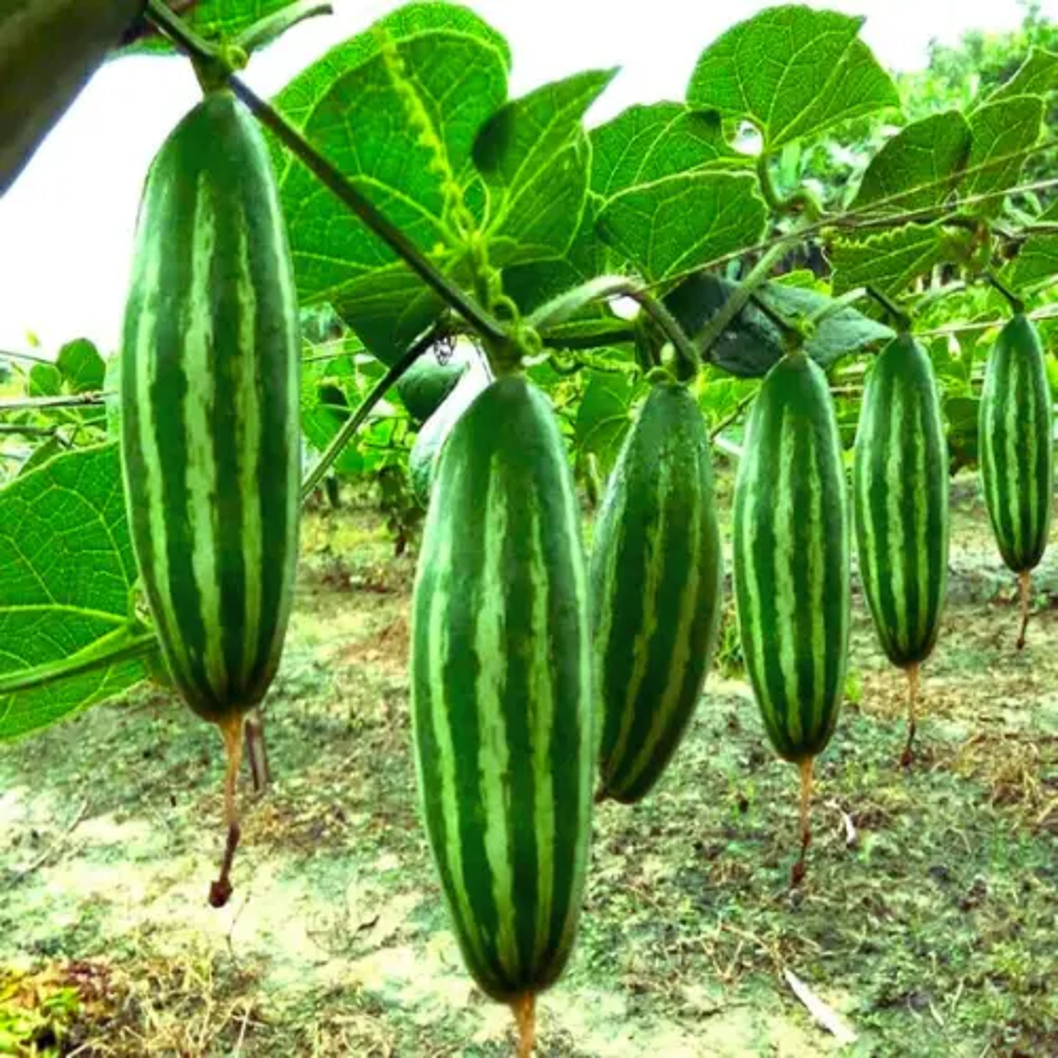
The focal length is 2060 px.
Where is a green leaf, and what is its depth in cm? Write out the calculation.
Pixel: (762, 333)
Opposite edges: (669, 309), (887, 339)
Size in the image = √((887 − 669)² + (339 − 309)²) = 220 px
Real size ≈ 5.5 cm
Distance = focal length × real size / size in the image = 2060 × 5.5 / 220 = 51.5 cm
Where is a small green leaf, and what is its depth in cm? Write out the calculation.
Pixel: (538, 168)
Opposite edges: (511, 261), (561, 81)
Size in the image = √((561 − 511)² + (261 − 81)²) = 187 px
Real size ≈ 3.6 cm
Distance = focal length × real size / size in the image = 2060 × 3.6 / 187 = 39.7 cm
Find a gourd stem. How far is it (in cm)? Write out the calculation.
Pixel: (229, 807)
Opposite edges: (223, 906), (235, 716)
Size in the image = √((235 − 223)² + (906 − 716)²) = 190 px
Real size ≈ 3.0 cm
Distance = focal length × real size / size in the image = 2060 × 3.0 / 190 = 32.5 cm
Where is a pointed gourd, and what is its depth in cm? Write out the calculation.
Pixel: (214, 409)
Opposite edges: (210, 96), (219, 722)
Size in the image = √((219 − 210)² + (722 − 96)²) = 626 px
Real size ≈ 9.7 cm
Distance = focal length × real size / size in the image = 2060 × 9.7 / 626 = 31.9 cm
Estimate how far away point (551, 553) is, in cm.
34.2
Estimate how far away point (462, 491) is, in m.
0.348
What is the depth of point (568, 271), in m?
0.486
